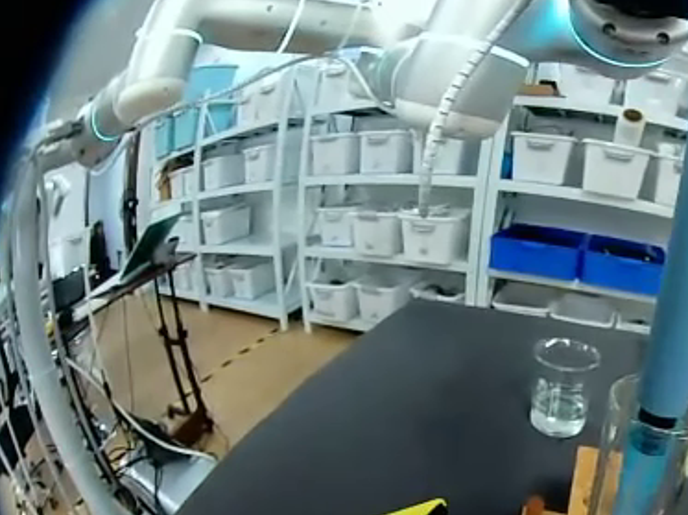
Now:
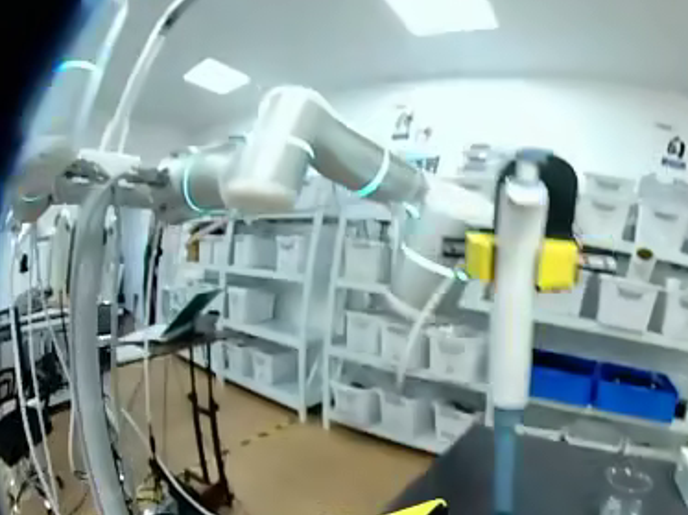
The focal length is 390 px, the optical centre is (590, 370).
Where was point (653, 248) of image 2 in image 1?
[643, 110]
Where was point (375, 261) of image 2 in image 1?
[343, 151]
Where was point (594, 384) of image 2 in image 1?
[581, 257]
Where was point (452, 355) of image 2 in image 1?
[426, 235]
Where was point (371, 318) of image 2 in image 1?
[343, 210]
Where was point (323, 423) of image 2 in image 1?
[305, 327]
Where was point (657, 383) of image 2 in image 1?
[651, 255]
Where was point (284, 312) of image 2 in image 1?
[260, 224]
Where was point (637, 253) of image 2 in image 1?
[624, 115]
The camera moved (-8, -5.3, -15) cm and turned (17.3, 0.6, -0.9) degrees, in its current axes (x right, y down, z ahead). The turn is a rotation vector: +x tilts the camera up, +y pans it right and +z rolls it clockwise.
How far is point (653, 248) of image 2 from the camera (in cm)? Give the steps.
In image 1: (643, 110)
Lens distortion: too large to triangulate
Estimated depth ≈ 187.8 cm
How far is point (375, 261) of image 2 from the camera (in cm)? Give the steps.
In image 1: (343, 151)
Lens distortion: too large to triangulate
Estimated depth ≈ 193.2 cm
